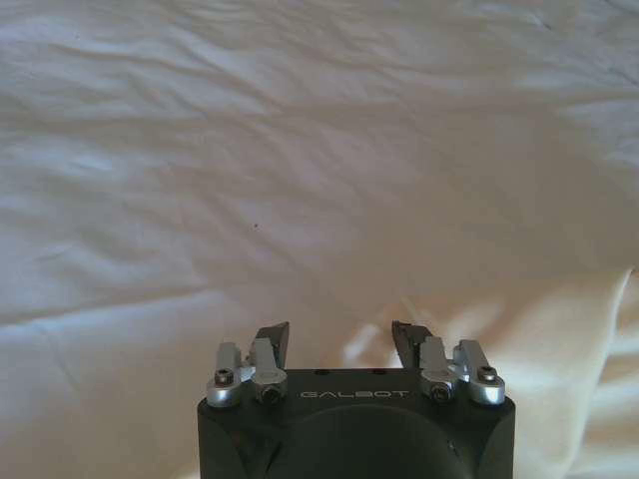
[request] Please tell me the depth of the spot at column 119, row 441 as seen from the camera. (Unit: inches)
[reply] About 8.1 in.
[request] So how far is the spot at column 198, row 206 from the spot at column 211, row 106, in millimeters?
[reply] Around 145 mm.
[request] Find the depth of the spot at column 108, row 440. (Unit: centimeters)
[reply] About 20.5 cm.
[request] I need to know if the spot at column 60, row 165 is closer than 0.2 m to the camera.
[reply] No
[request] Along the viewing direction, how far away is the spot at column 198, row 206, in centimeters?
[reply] 31.7 cm, roughly.
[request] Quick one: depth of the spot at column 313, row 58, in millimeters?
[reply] Roughly 530 mm from the viewpoint.
